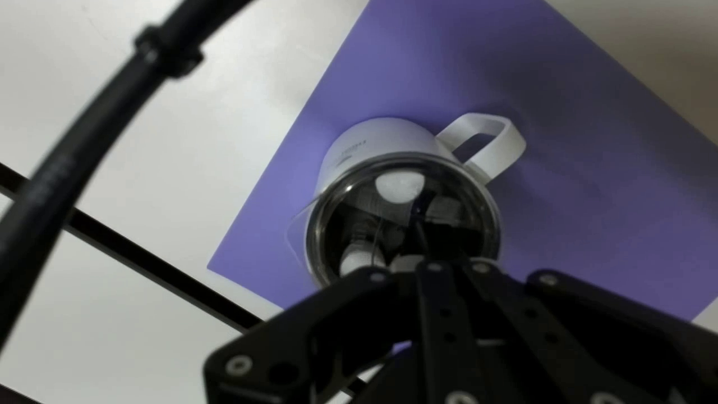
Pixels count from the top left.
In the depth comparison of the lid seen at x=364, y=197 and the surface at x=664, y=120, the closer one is the lid seen at x=364, y=197.
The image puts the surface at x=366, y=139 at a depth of 7.7 inches.
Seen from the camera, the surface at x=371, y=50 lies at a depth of 9.4 inches.
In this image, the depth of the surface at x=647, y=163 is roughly 10.5 inches.
